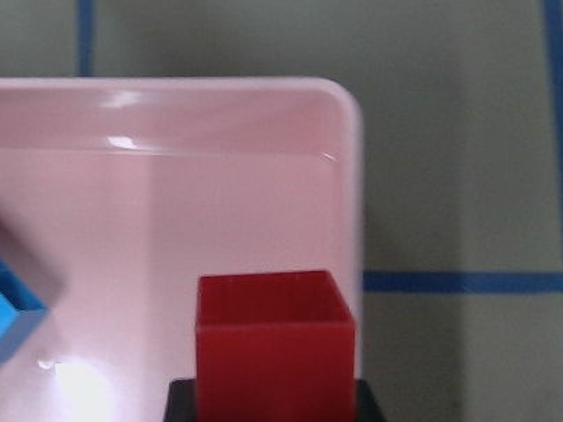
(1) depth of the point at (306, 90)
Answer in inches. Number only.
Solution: 9.0
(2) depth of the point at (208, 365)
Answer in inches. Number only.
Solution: 5.1
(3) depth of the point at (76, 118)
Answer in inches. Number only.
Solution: 11.2
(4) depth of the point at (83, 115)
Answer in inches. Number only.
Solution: 11.0
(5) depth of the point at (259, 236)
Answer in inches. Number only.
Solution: 12.9
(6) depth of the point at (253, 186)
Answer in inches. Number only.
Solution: 13.0
